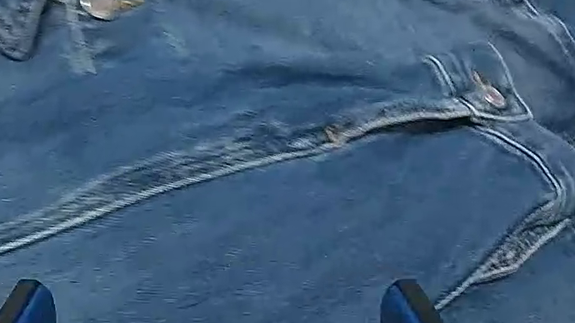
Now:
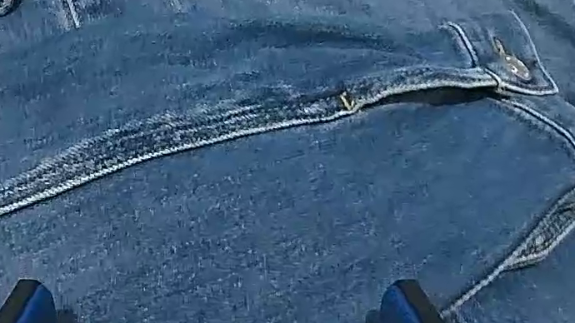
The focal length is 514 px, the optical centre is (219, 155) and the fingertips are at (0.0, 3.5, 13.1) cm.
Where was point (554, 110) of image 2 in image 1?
[526, 135]
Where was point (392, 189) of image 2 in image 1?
[375, 212]
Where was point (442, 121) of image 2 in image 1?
[422, 150]
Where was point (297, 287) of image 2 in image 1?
[291, 300]
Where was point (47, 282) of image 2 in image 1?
[68, 298]
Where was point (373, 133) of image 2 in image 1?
[358, 163]
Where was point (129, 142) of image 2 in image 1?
[142, 177]
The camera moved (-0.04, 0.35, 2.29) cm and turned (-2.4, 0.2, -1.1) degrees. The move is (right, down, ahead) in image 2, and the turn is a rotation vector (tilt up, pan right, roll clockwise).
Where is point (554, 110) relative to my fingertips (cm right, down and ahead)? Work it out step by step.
Same point in image 1: (526, 135)
Lens distortion: too large to triangulate
Estimated depth ≈ 17.8 cm
Right of the camera ≈ 13.8 cm
Down from the camera ≈ -1.8 cm
From the fingertips = (right, down, depth) − fingertips = (13.8, -1.8, 17.8) − (0.0, 3.5, 13.1) = (13.8, -5.3, 4.7) cm
If I closed now, would that point be between the fingertips? no
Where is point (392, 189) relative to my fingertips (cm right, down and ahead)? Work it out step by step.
Same point in image 1: (375, 212)
Lens distortion: too large to triangulate
Estimated depth ≈ 16.0 cm
Right of the camera ≈ 5.6 cm
Down from the camera ≈ 1.1 cm
From the fingertips = (right, down, depth) − fingertips = (5.6, 1.1, 16.0) − (0.0, 3.5, 13.1) = (5.6, -2.4, 2.9) cm
If I closed now, would that point be between the fingertips? no
